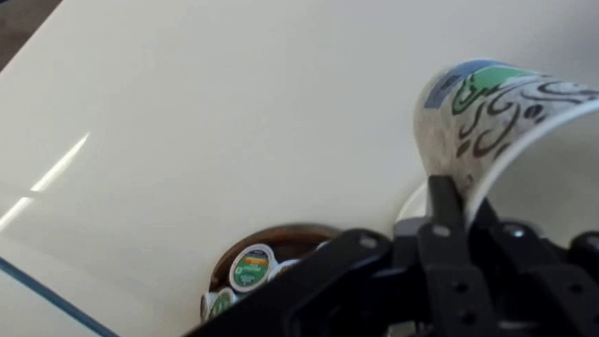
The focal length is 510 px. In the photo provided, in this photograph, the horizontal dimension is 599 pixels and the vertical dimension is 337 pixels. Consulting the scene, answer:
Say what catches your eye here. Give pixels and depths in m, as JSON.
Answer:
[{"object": "cup", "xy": [512, 113], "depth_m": 0.147}]

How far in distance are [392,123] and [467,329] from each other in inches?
15.86

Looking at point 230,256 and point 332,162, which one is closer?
point 332,162

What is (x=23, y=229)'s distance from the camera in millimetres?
545

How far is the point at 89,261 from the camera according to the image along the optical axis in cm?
57.1

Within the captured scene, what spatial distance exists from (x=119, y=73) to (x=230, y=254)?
21.4 centimetres

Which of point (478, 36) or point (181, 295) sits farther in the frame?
point (181, 295)

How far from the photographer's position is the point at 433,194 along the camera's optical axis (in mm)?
148

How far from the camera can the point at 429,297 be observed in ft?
0.308

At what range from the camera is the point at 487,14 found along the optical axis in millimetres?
413

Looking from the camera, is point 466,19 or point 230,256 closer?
point 466,19

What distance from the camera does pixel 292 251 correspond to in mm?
508

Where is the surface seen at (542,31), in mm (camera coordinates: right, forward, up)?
(212, 422, 120)

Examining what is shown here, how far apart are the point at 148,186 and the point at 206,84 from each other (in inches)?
5.06

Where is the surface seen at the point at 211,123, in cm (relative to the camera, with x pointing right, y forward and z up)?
(-7.9, 47.3, 4.1)

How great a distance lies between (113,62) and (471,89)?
341mm

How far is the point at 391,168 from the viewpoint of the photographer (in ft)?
1.663

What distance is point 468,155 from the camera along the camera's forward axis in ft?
0.499
